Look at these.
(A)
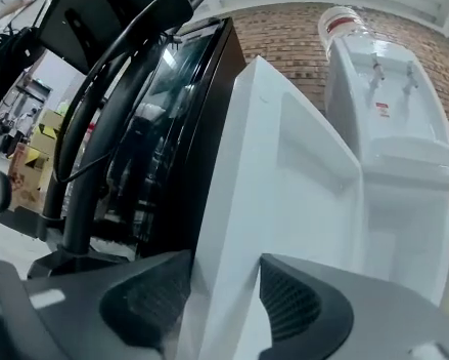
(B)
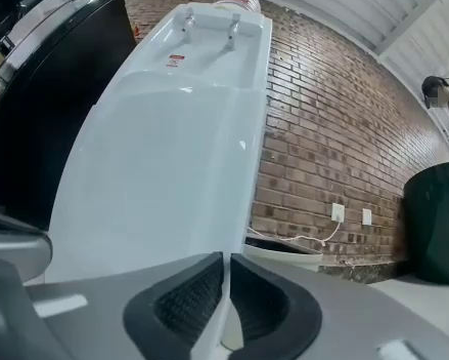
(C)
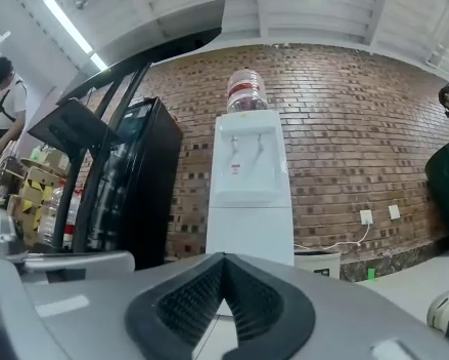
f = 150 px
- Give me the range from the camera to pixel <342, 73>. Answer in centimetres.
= 117
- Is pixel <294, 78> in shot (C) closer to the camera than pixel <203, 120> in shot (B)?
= Nope.
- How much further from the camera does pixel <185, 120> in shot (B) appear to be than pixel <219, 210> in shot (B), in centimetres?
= 4
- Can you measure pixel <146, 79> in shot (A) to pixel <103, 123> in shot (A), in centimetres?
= 13
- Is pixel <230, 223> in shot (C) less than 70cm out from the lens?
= Yep.
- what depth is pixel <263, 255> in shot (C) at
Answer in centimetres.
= 48
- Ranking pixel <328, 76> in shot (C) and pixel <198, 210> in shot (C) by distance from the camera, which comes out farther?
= pixel <328, 76> in shot (C)
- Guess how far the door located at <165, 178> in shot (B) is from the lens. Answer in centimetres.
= 19
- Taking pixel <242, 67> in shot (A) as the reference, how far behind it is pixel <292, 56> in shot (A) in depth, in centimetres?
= 15
